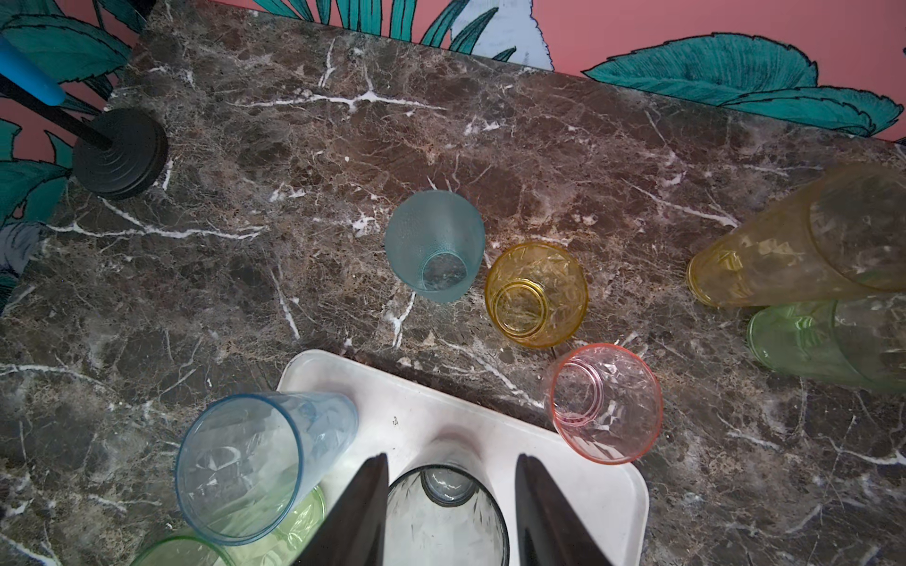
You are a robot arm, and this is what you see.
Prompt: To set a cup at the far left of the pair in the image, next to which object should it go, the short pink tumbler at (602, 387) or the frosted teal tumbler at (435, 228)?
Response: the frosted teal tumbler

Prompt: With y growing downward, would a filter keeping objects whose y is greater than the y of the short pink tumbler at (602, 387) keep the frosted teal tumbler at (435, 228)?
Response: no

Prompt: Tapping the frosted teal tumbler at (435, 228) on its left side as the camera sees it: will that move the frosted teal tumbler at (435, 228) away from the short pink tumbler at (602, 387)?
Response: no

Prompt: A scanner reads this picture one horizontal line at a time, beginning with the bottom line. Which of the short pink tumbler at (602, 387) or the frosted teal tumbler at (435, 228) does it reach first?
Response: the short pink tumbler

